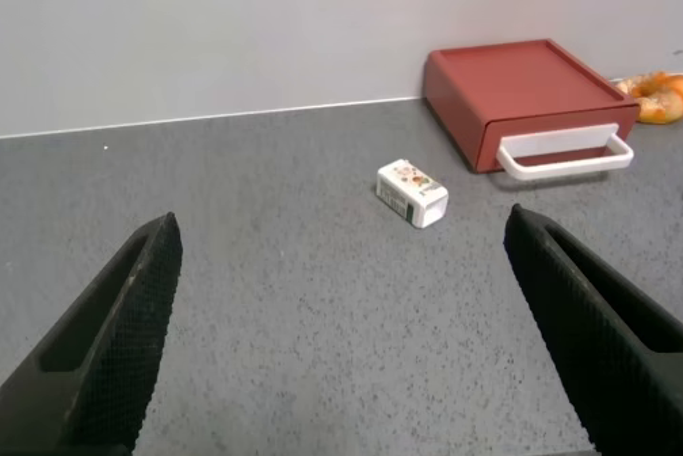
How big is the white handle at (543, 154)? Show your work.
True size ≈ 15.6 cm
Edge pixels: (499, 160), (626, 145)
Size in pixels = √((626 − 499)² + (160 − 145)²) = 128 px
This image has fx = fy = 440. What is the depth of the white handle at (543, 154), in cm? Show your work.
Depth = focal length × true size / size in pixels = 440 × 15.6 / 128 = 53.6 cm
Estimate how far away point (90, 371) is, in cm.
7.2
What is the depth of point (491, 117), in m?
0.52
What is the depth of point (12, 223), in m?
0.55
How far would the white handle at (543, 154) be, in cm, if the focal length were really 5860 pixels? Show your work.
Depth = focal length × true size / size in pixels = 5860 × 15.6 / 128 = 714.2 cm
